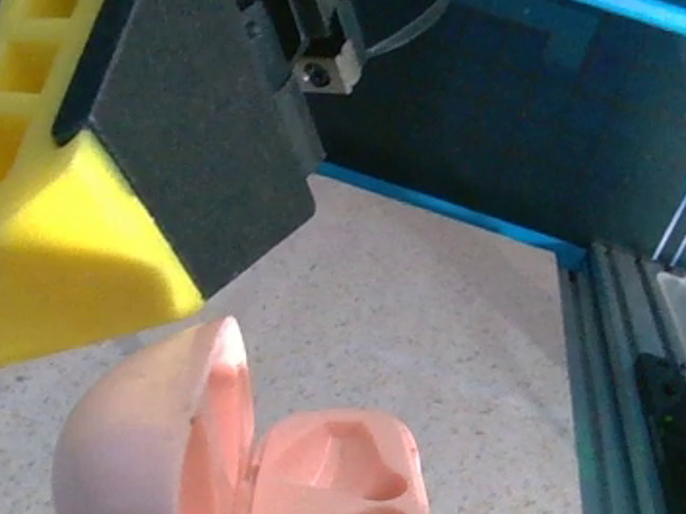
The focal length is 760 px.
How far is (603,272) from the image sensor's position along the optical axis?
675mm

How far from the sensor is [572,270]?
722mm

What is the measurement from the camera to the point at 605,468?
0.43 meters

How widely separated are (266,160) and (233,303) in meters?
0.36

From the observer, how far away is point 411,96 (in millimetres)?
722

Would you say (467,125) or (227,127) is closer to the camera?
(227,127)

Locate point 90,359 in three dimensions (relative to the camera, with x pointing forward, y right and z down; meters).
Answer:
(0.387, -0.132, 0.054)

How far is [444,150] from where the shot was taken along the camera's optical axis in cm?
73.5

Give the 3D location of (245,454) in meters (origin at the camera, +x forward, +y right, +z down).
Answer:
(0.087, -0.012, 0.023)

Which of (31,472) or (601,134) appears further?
(601,134)

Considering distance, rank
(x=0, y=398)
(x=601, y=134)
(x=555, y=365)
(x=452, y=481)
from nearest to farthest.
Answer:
(x=0, y=398) < (x=452, y=481) < (x=555, y=365) < (x=601, y=134)

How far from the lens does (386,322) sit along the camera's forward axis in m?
0.50

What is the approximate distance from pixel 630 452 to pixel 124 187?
1.394 feet

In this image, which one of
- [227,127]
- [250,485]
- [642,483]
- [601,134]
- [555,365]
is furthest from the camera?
[601,134]

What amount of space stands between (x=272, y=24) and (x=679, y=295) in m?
0.63

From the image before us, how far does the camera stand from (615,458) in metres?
0.44

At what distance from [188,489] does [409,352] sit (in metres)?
0.42

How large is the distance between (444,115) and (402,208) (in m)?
0.10

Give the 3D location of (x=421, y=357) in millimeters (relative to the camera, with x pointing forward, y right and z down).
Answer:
(473, 49, 64)

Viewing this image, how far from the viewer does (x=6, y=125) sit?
0.10 metres

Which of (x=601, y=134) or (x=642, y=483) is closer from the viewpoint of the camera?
(x=642, y=483)

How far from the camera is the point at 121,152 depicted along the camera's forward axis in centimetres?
9.5

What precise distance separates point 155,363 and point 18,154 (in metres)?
0.04
